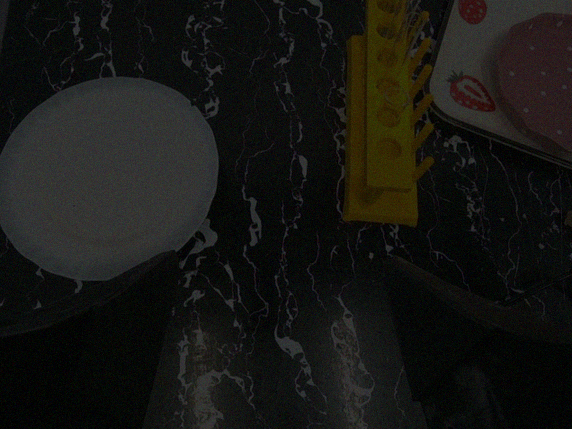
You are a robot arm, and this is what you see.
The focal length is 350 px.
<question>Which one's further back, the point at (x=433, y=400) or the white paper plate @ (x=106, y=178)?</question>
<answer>white paper plate @ (x=106, y=178)</answer>
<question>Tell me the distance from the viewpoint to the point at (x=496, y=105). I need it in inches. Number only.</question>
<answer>16.5</answer>
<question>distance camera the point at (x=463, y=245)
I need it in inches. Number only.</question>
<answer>14.6</answer>
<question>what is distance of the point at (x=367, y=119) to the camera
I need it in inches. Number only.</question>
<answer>12.1</answer>
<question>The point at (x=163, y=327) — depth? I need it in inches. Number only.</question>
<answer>5.1</answer>
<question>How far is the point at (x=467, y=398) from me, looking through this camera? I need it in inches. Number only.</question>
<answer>3.3</answer>
